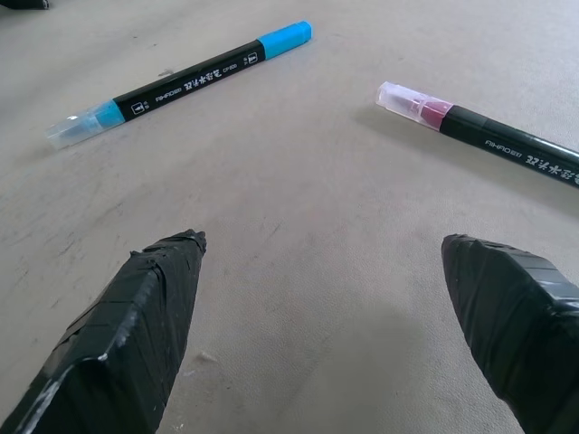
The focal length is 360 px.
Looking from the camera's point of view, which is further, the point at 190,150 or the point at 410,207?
the point at 190,150

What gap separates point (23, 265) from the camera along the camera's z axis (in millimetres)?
131

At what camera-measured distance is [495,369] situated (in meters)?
0.073

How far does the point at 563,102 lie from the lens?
0.519 feet

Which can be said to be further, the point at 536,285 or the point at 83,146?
the point at 83,146

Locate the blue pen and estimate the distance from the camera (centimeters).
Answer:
(181,82), 18.3 centimeters

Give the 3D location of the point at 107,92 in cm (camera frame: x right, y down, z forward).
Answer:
(-9.9, -6.8, 19.5)

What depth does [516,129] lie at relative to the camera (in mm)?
140

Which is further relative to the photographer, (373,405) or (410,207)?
(410,207)

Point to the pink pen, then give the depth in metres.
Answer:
(479,133), 0.144 metres

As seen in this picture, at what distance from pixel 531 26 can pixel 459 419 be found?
215mm

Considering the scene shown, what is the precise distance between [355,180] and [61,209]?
122 millimetres

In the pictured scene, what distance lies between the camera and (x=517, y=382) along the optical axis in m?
0.067

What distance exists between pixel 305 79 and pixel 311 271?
11.2cm

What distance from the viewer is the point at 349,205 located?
0.135 meters

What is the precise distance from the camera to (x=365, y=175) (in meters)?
0.143

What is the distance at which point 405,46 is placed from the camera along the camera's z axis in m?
0.197

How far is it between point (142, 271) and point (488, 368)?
0.247ft

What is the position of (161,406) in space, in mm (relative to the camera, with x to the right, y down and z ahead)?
(-24, 37, 69)
